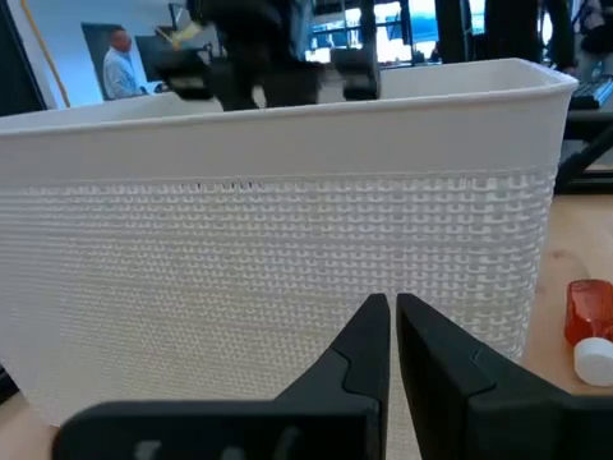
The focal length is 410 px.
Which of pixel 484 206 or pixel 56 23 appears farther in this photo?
pixel 56 23

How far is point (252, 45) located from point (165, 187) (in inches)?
6.74

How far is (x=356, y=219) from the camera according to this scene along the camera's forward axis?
147 millimetres

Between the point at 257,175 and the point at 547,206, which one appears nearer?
the point at 547,206

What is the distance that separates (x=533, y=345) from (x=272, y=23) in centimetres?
32.2

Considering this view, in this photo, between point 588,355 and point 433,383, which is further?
point 588,355

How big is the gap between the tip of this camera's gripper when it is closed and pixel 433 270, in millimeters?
45

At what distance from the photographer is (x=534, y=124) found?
0.11 m

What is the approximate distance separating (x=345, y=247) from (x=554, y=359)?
0.26 m

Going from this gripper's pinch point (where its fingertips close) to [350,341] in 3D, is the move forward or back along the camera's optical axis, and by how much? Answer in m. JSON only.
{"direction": "back", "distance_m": 0.031}

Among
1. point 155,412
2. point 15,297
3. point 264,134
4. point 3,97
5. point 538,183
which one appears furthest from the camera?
point 3,97

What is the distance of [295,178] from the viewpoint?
148 millimetres

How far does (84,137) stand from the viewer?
0.17 m

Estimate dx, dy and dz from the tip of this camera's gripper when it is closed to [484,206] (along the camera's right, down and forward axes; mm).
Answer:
(36, -28, 20)

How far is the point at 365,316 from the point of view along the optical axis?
0.09m

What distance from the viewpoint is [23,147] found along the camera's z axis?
191mm

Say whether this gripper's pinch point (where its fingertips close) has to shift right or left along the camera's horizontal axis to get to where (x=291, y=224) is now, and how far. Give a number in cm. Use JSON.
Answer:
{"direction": "left", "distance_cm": 2.7}

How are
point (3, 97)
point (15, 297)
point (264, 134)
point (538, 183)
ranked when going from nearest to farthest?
point (538, 183) → point (264, 134) → point (15, 297) → point (3, 97)

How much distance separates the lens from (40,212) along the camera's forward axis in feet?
0.69

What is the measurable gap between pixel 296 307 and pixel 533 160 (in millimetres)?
107

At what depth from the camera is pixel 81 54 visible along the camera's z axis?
15.595ft

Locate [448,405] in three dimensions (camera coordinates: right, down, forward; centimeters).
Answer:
(2.3, 2.8, 6.4)

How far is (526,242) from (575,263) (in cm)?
38.5

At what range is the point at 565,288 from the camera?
39.9cm

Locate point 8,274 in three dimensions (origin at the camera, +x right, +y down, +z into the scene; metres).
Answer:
(-0.164, 0.025, 0.246)

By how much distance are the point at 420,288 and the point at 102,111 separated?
1.212 feet

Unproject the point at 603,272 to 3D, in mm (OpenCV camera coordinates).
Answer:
(320, 46, 411)
